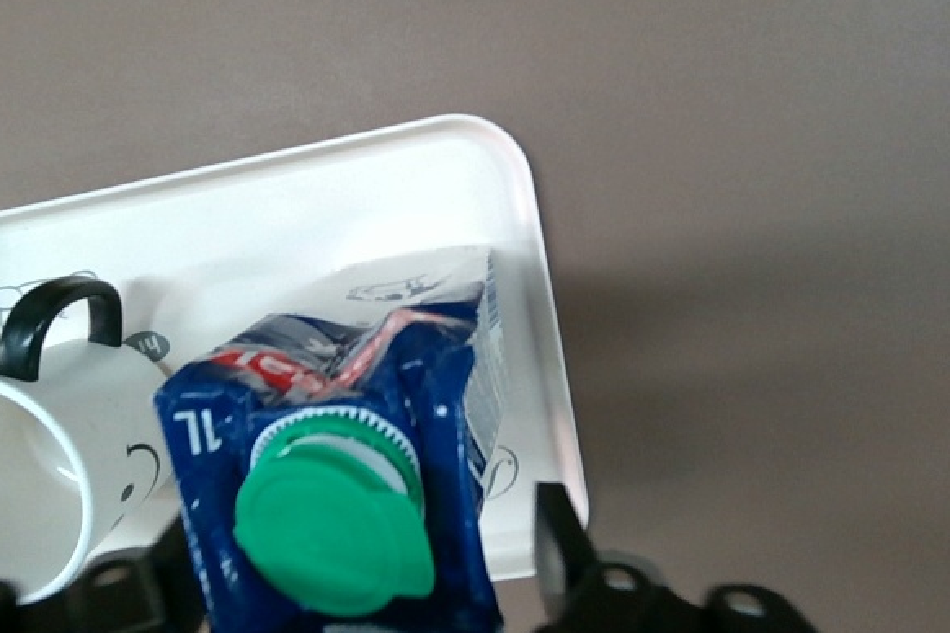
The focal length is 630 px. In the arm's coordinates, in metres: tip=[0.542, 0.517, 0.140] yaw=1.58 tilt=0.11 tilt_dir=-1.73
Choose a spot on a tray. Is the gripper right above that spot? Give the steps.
Tray: at (528, 258)
Spot straight below the gripper: (437, 375)
Gap right in the picture ≈ 0.042 m
Gap up in the picture ≈ 0.056 m
Picture right, in the arm's axes = (cos(yaw), sin(yaw)) = (cos(1.58), sin(1.58)) = (-0.009, 1.000)
Picture up, in the arm's axes = (-sin(yaw), cos(yaw)) = (-1.000, -0.009)
Move = gap right * picture right + gap up * picture up = 0.042 * (-0.009, 1.000) + 0.056 * (-1.000, -0.009) = (-0.056, 0.041) m
Target = tip + move = (0.542, 0.517) + (-0.056, 0.041) = (0.486, 0.558) m
Distance to move = sqrt((-0.056)^2 + 0.041^2) = 0.069 m
Lined up (within 0.02 m)? 0.069 >= 0.02, so no
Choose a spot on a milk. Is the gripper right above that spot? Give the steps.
Milk: at (355, 455)
Spot straight below the gripper: (437, 375)
Gap right in the picture ≈ 0.005 m, after correcting for the viewing angle (in raw pixels, the point is left of the landing spot)
Gap up in the picture ≈ 0.039 m, after correcting for the viewing angle (in raw pixels, the point is below the landing spot)
Picture right, in the arm's axes = (cos(yaw), sin(yaw)) = (cos(1.58), sin(1.58)) = (-0.009, 1.000)
Picture up, in the arm's axes = (-sin(yaw), cos(yaw)) = (-1.000, -0.009)
Move = gap right * picture right + gap up * picture up = 0.005 * (-0.009, 1.000) + 0.039 * (-1.000, -0.009) = (-0.039, 0.005) m
Target = tip + move = (0.542, 0.517) + (-0.039, 0.005) = (0.503, 0.522) m
Distance to move = sqrt((-0.039)^2 + 0.005^2) = 0.039 m
Lined up (within 0.02 m)? 0.039 >= 0.02, so no
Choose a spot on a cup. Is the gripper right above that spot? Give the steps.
Cup: at (4, 478)
Spot straight below the gripper: (437, 375)
Gap right in the picture ≈ -0.198 m
Gap up in the picture ≈ -0.043 m
Picture right, in the arm's axes = (cos(yaw), sin(yaw)) = (cos(1.58), sin(1.58)) = (-0.009, 1.000)
Picture up, in the arm's axes = (-sin(yaw), cos(yaw)) = (-1.000, -0.009)
Move = gap right * picture right + gap up * picture up = -0.198 * (-0.009, 1.000) + (-0.043) * (-1.000, -0.009) = (0.045, -0.198) m
Target = tip + move = (0.542, 0.517) + (0.045, -0.198) = (0.587, 0.319) m
Distance to move = sqrt(0.045^2 + (-0.198)^2) = 0.203 m
Lined up (within 0.02 m)? 0.203 >= 0.02, so no
